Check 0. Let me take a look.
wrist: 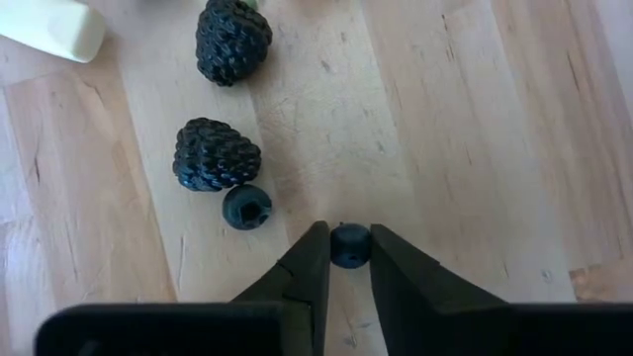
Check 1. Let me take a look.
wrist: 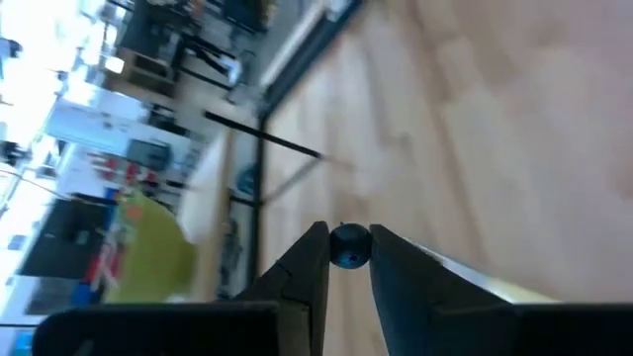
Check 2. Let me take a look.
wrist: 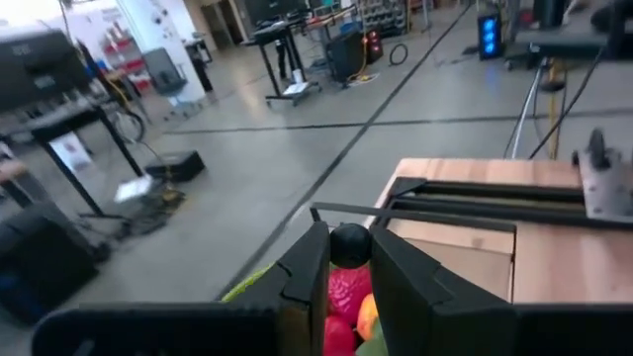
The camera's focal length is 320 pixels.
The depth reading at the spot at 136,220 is 273 centimeters.
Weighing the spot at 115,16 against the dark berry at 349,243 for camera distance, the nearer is the dark berry at 349,243.
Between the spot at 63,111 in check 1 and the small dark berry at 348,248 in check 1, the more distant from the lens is the spot at 63,111 in check 1.
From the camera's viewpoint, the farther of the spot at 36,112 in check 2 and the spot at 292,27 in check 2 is the spot at 292,27 in check 2.
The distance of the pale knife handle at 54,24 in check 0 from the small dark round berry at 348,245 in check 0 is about 12 centimeters.
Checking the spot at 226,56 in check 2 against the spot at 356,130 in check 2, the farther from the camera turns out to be the spot at 226,56 in check 2.
